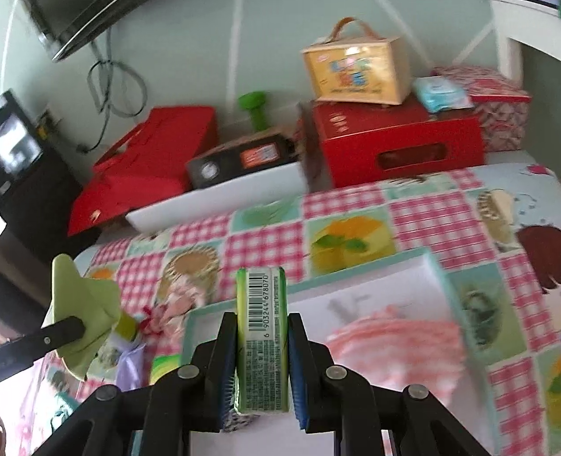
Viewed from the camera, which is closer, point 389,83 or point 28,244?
point 389,83

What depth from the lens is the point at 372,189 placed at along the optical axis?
1.283ft

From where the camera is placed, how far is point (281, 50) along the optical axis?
56.2 centimetres

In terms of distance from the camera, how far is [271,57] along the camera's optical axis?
0.576 metres

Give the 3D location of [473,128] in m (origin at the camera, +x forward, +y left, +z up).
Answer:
(0.395, -0.368, 0.194)

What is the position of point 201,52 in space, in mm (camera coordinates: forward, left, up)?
(565, 187, 450)

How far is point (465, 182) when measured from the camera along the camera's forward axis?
341 mm

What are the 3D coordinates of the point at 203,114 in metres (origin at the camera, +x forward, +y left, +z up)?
(0.614, 0.185, 0.283)

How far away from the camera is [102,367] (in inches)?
12.28

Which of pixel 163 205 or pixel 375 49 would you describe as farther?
pixel 163 205

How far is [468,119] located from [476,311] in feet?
1.205

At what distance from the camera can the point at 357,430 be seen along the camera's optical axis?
0.159 ft

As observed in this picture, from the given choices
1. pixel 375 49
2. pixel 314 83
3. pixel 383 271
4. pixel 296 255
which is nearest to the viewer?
pixel 383 271

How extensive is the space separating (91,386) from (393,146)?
2.110ft

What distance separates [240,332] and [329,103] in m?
0.592

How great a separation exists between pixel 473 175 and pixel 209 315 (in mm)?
437

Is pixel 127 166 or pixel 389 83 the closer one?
pixel 389 83

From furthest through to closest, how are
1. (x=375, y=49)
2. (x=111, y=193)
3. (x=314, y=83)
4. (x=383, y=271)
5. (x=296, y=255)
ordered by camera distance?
1. (x=111, y=193)
2. (x=314, y=83)
3. (x=375, y=49)
4. (x=296, y=255)
5. (x=383, y=271)

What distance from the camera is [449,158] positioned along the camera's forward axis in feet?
1.410

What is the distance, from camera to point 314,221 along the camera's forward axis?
38.3cm

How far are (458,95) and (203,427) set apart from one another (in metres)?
0.582

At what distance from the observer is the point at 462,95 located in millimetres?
389

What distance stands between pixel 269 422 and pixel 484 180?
433 millimetres
